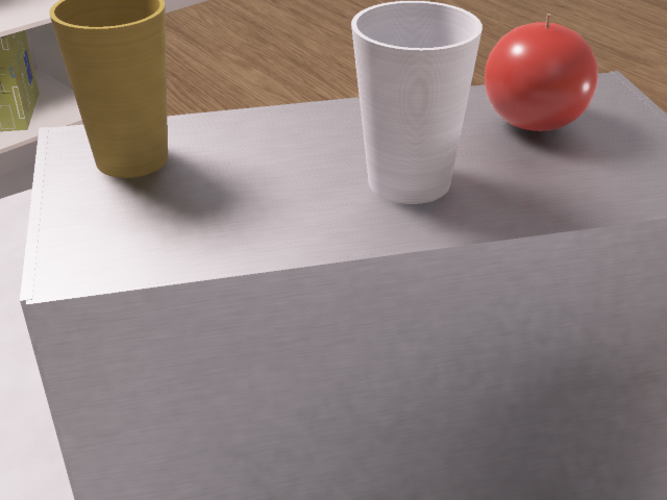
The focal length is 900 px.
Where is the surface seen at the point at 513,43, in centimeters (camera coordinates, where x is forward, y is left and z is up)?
(63.1, -12.7, 14.7)

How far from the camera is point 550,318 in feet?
1.97

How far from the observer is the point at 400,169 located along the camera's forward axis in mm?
570

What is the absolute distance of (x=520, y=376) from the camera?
62.7cm

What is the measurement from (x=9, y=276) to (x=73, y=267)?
0.85 m

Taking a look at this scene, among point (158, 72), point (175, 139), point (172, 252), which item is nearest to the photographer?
point (172, 252)

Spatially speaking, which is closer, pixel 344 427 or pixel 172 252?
pixel 172 252

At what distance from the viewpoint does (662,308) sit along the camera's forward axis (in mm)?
619

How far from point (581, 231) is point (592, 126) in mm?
144

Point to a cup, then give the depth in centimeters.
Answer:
(118, 79), 56.8 centimeters

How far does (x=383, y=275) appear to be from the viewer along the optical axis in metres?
0.55

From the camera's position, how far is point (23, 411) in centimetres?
110.2

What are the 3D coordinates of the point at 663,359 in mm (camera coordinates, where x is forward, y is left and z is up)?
(650, -242, -81)

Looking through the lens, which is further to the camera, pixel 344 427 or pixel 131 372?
pixel 344 427

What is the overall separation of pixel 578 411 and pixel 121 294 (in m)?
0.35

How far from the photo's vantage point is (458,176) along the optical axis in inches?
24.22

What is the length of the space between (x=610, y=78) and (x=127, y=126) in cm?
40.0

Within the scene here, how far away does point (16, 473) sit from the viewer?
102.4cm
